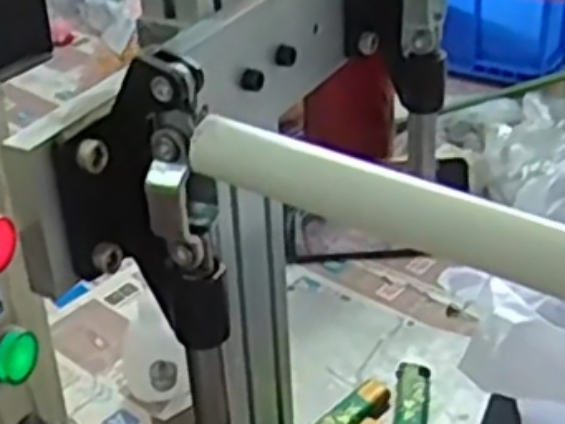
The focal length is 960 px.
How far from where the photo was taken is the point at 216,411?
14.92 inches

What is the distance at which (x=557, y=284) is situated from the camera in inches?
10.69

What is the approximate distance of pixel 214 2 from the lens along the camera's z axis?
40.3 centimetres

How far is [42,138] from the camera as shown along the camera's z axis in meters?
0.311

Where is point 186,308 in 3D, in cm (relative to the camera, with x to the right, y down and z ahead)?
(-3.6, 3.6, 35.4)

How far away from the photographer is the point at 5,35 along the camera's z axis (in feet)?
2.719

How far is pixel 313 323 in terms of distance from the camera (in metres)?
0.683

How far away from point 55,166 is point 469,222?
0.135 meters

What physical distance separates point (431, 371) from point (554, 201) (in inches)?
5.37

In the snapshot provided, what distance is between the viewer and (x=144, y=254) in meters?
0.349

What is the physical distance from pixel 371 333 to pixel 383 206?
1.321 feet

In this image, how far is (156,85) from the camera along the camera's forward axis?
30.6 cm

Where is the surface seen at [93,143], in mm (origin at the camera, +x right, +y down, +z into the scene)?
(-63, -23, 316)

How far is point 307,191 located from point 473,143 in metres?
0.585

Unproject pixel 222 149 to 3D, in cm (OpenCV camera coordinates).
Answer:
(-2.0, -2.0, 30.7)

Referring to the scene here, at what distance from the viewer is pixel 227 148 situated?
0.306 m
